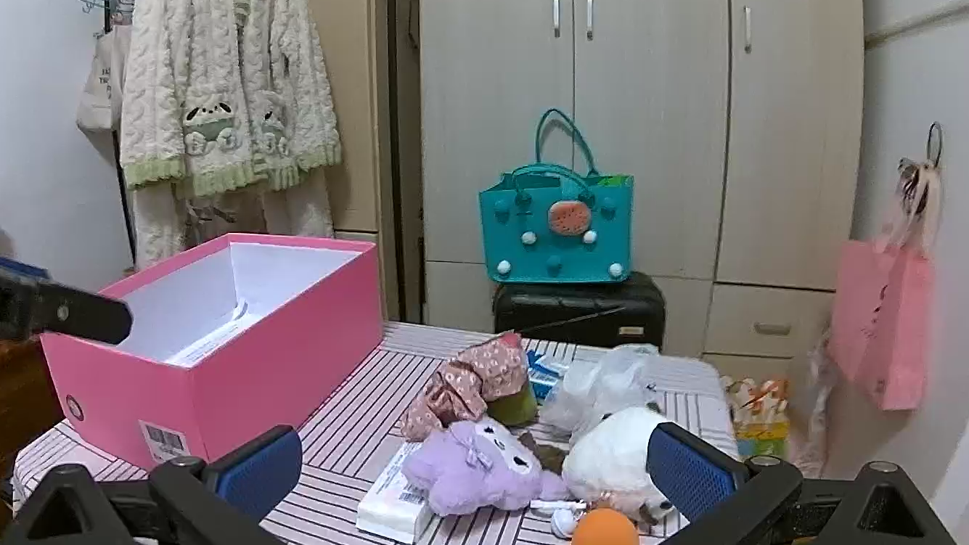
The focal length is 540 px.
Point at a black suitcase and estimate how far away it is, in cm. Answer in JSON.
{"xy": [580, 313], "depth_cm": 105.7}
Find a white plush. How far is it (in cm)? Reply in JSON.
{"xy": [616, 451], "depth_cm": 31.5}
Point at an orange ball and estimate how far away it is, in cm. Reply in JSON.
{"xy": [604, 541], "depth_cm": 28.5}
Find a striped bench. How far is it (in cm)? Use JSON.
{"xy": [350, 429], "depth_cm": 43.8}
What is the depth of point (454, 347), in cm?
58.1
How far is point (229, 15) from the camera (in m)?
0.97
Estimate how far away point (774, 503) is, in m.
0.07
